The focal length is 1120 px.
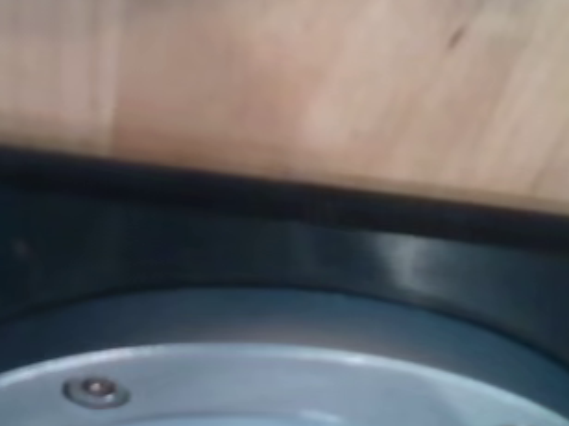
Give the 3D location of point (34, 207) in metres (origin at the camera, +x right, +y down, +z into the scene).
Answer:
(-0.030, -0.001, 0.131)

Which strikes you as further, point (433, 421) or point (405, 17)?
point (433, 421)

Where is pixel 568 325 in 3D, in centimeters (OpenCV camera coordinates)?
(3.6, 1.4, 14.9)

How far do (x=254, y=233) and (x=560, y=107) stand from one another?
37mm

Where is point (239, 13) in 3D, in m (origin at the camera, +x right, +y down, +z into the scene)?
(-0.005, -0.021, 0.116)

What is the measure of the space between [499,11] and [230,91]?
30 mm

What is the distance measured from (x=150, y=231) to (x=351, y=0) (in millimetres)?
39

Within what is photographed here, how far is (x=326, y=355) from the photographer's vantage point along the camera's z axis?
13.7cm

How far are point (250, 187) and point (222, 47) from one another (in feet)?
0.07

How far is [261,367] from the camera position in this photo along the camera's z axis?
0.14m

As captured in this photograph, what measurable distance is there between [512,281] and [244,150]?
0.122 feet

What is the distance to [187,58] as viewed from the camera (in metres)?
0.12

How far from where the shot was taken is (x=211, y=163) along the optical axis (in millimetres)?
134

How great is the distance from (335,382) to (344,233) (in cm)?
2.0

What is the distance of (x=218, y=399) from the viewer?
0.471 ft

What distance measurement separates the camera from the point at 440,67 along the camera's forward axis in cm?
12.2

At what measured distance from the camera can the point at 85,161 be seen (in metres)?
0.13

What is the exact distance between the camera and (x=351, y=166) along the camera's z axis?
13.4 centimetres

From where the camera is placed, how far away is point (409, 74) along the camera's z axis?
0.402 ft
